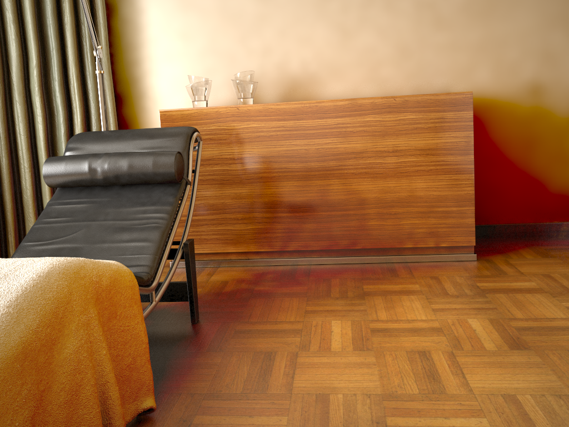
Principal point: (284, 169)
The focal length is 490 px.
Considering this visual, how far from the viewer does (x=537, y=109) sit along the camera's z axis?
2.92 metres

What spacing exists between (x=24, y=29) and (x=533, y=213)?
3.13 m

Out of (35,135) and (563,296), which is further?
(35,135)

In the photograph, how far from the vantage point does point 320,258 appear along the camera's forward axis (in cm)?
271

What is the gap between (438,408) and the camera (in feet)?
4.37

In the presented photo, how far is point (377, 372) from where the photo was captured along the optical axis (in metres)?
1.54

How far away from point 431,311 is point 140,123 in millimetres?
2120

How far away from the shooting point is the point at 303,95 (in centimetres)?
305

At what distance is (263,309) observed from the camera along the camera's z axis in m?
2.10

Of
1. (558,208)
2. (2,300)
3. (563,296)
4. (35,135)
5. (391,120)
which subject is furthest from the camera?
(558,208)

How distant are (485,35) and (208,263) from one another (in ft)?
6.89

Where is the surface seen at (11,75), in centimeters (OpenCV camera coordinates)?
(-148, -51, 266)

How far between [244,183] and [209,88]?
0.59 metres

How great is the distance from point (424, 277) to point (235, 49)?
1751 mm

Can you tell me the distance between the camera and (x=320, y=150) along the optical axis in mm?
2636

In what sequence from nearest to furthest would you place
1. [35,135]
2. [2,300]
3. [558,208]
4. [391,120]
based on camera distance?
[2,300] < [391,120] < [35,135] < [558,208]

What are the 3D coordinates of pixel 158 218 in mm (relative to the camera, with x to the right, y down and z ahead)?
(-478, 186, 1863)

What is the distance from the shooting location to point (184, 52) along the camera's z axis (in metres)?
3.10

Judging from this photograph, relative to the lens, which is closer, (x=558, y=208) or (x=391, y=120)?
(x=391, y=120)

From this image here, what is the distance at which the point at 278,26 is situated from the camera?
3.03 metres

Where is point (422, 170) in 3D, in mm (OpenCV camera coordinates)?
(730, 9, 2594)

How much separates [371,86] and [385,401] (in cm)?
201
